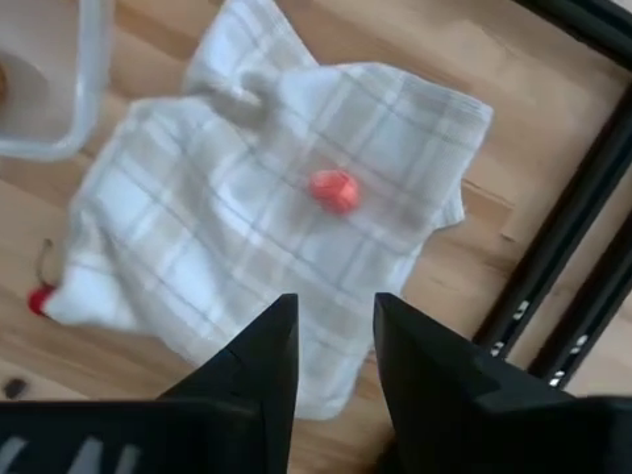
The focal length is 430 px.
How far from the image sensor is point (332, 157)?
28.3 centimetres

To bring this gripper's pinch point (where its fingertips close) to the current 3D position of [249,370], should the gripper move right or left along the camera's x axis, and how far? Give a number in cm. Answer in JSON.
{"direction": "left", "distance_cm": 1.7}

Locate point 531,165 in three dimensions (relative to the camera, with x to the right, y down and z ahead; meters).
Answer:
(0.158, -0.053, 0.319)

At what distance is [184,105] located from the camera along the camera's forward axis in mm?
270

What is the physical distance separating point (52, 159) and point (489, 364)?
1.064ft

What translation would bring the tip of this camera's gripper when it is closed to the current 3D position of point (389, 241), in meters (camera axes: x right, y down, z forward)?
(0.040, -0.016, 0.165)

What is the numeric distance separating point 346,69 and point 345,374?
202 millimetres

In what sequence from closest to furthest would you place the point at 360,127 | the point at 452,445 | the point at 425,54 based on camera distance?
the point at 452,445, the point at 360,127, the point at 425,54

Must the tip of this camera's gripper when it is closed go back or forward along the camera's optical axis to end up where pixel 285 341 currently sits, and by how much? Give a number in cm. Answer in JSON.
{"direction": "back", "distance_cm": 3.2}

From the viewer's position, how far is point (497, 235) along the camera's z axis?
0.327 meters

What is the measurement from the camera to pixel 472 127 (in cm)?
24.7

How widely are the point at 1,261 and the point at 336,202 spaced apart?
25.4cm

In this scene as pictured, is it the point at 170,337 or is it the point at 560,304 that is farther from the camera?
the point at 560,304

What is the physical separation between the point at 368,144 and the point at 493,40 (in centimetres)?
12.1

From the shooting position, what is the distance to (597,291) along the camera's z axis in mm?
327

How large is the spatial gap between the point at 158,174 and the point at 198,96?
0.056m

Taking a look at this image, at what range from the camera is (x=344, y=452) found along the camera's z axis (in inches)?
14.52

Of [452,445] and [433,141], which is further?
[433,141]

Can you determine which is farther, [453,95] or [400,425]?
[453,95]

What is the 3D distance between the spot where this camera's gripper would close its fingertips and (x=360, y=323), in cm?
17.9

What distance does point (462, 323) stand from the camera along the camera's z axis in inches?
13.33

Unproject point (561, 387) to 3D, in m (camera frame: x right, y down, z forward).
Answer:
(0.189, 0.116, 0.334)

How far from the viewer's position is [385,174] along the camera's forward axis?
276mm

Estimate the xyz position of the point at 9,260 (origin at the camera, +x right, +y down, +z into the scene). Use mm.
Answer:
(-229, 17, 309)

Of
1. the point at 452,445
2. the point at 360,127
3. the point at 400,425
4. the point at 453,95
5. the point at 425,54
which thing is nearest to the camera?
the point at 452,445

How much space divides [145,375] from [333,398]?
0.505 feet

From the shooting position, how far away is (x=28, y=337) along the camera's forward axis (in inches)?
12.63
